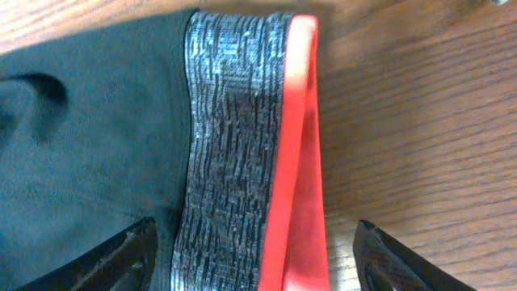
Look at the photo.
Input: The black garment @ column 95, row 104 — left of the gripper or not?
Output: Yes
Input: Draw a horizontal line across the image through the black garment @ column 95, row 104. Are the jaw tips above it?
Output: No
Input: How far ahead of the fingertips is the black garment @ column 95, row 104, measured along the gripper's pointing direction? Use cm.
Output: 5.4 centimetres
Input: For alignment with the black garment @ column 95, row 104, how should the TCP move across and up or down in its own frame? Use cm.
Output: Left: 8.0 centimetres / up: 3.5 centimetres
